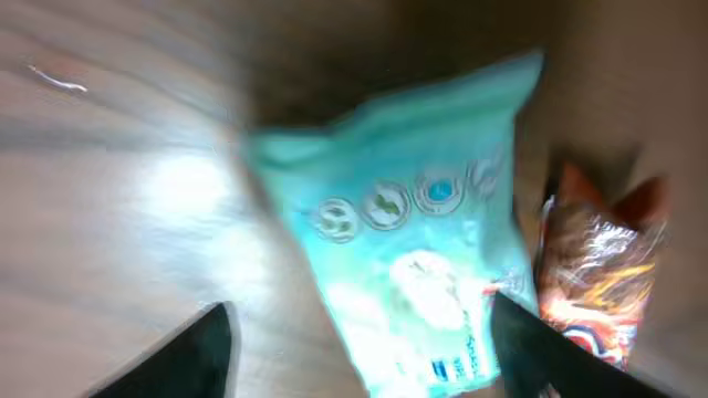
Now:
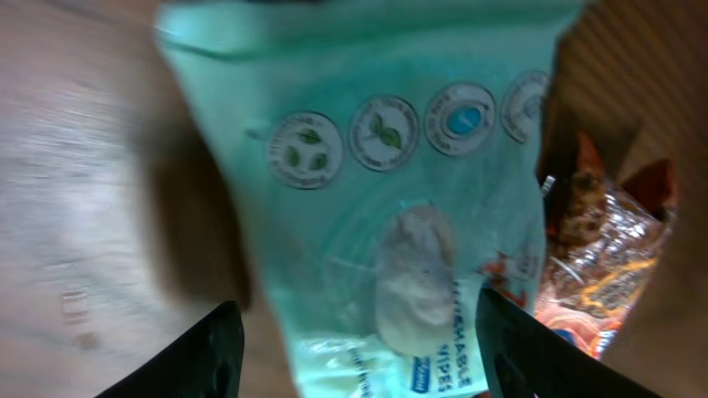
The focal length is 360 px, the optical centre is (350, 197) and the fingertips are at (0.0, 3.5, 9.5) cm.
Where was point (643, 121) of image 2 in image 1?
[642, 144]
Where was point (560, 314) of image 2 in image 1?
[575, 313]
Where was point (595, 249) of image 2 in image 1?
[590, 260]
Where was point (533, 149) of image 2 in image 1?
[499, 198]
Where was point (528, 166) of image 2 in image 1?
[499, 213]
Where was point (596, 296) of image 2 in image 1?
[605, 298]
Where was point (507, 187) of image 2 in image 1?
[483, 231]
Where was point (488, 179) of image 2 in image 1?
[467, 227]
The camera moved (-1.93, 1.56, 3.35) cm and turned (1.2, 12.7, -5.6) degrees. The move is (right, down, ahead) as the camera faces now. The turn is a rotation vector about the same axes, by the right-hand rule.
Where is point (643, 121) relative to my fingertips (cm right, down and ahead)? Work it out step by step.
Same point in image 1: (642, 144)
Lens distortion: small
Corrected for the turn = (642, 144) rotated by (-1.2, -12.7, 5.6) degrees = (531, 180)
Disparity in x = 531 - 643 = -112 px
Pixels from centre = 531 - 350 = 181 px
Depth = (focal length × move right - pixels from centre × move ahead) / disparity = (360 × (-1.93) - 181 × 3.35) / (-112) = (-694.8 - 606.35) / (-112) = -1301.15 / (-112) = 11.6 cm
Right of the camera = (x - centre x) × depth / focal length = (643 - 350) × 11.6 / 360 = 9.4 cm
Down from the camera = (y - centre y) × depth / focal length = (121 - 197) × 11.6 / 360 = -2.4 cm
From the fingertips = (right, down, depth) - fingertips = (9.4, -2.4, 11.6) - (0.0, 3.5, 9.5) = (9.4, -5.9, 2.1) cm
Between the fingers? no
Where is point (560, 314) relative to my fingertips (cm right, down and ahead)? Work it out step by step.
Same point in image 1: (575, 313)
Lens distortion: small
Corrected for the turn = (575, 313) rotated by (-1.2, -12.7, 5.6) degrees = (466, 325)
Disparity in x = 466 - 560 = -94 px
Pixels from centre = 466 - 350 = 116 px
Depth = (focal length × move right - pixels from centre × move ahead) / disparity = (360 × (-1.93) - 116 × 3.35) / (-94) = (-694.8 - 388.6) / (-94) = -1083.4 / (-94) = 11.5 cm
Right of the camera = (x - centre x) × depth / focal length = (560 - 350) × 11.5 / 360 = 6.7 cm
Down from the camera = (y - centre y) × depth / focal length = (314 - 197) × 11.5 / 360 = 3.7 cm
From the fingertips = (right, down, depth) - fingertips = (6.7, 3.7, 11.5) - (0.0, 3.5, 9.5) = (6.7, 0.2, 2.0) cm
Between the fingers? no
